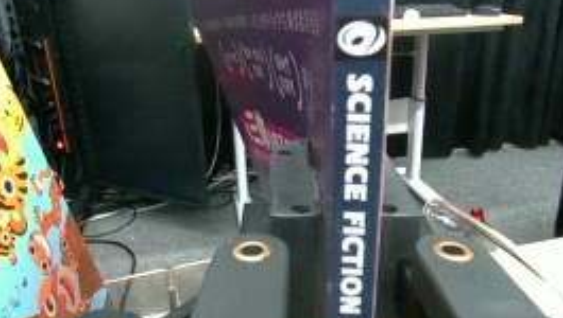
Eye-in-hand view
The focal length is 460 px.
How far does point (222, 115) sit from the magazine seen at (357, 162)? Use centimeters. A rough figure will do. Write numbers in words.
One hundred eighty-five centimetres.
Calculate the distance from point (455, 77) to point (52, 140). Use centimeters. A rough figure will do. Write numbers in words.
One hundred seventy-seven centimetres.
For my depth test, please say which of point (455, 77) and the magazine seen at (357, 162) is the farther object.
Point (455, 77).
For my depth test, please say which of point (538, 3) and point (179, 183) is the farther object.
Point (538, 3).
